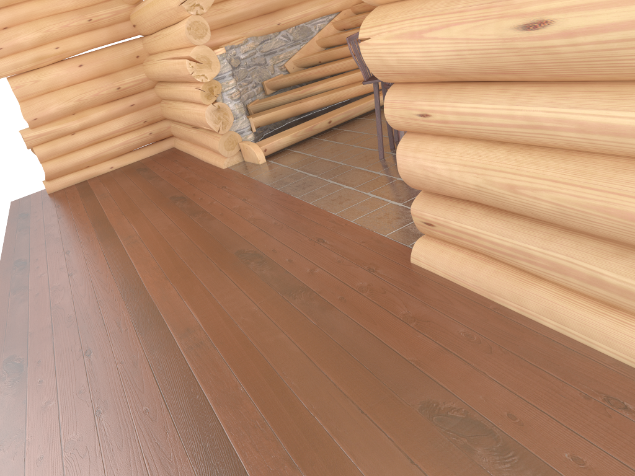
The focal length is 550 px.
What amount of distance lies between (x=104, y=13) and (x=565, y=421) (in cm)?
944

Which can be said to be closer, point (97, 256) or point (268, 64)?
point (97, 256)

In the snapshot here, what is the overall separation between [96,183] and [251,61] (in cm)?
332

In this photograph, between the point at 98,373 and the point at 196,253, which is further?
the point at 196,253

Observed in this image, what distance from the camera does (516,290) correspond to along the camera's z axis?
9.65 feet

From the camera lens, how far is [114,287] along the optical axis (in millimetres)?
4860

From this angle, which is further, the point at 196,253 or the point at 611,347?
the point at 196,253

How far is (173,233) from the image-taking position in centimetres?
572

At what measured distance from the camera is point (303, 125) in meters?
7.82

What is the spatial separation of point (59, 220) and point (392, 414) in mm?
6529

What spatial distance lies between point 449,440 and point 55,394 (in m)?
2.53

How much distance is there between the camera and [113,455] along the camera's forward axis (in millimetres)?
2815

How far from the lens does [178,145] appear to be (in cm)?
987

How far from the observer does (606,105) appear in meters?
2.09

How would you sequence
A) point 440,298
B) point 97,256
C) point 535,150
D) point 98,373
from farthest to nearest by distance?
point 97,256 > point 98,373 > point 440,298 > point 535,150

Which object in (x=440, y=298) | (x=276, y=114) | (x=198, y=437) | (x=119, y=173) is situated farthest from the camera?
(x=119, y=173)

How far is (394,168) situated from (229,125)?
282 centimetres

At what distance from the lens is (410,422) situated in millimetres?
2450

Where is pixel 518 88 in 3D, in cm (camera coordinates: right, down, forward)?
(91, -68, 250)

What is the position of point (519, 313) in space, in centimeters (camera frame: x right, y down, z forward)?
(107, 40, 293)

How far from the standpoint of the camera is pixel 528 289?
113 inches

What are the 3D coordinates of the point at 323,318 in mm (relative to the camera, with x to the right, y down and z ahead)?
(37, 504, 3428)

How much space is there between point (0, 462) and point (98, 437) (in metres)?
0.58
